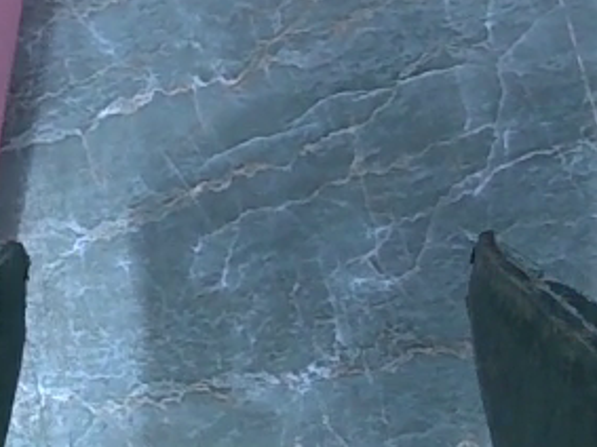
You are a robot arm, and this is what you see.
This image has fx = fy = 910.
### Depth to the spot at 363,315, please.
18.1 centimeters

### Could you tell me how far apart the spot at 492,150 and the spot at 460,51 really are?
2.0 centimeters

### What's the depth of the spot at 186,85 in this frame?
17.9 centimeters

